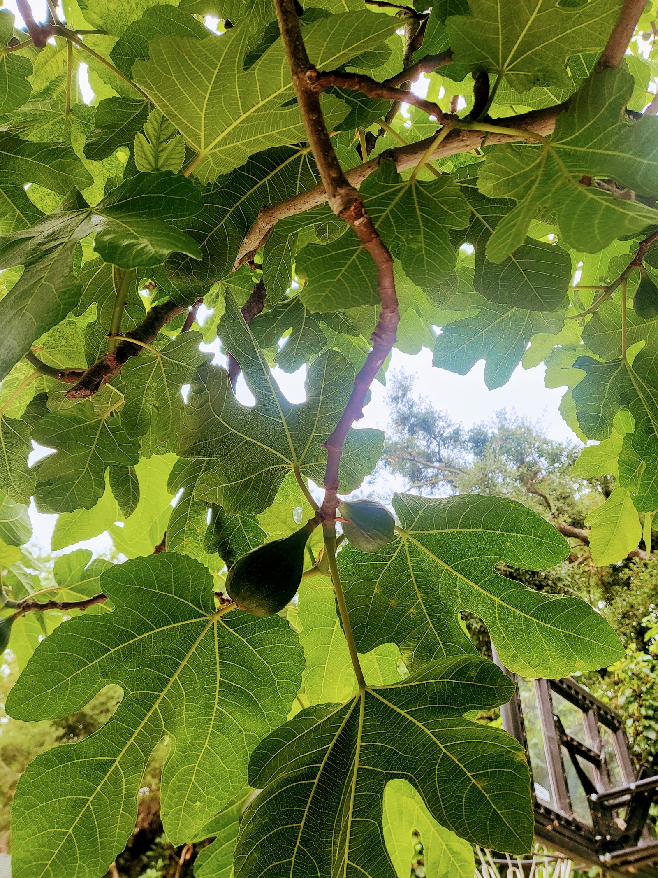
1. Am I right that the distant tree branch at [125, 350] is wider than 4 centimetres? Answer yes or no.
no
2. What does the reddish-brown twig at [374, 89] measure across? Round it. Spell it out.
one centimetre
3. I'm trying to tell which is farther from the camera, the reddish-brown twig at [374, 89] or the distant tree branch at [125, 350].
the distant tree branch
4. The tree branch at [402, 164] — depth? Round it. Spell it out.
sixty-two centimetres
